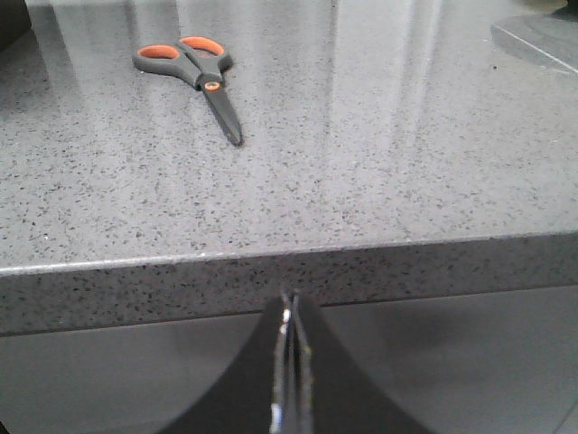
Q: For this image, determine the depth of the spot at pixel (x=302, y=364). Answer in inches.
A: 3.4
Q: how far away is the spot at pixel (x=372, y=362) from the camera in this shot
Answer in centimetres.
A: 25.8
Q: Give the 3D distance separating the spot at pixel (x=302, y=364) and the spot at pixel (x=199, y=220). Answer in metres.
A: 0.144
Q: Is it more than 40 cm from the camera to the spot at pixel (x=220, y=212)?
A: no
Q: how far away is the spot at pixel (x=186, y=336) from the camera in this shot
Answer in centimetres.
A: 22.6
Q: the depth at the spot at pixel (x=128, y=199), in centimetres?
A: 23.4
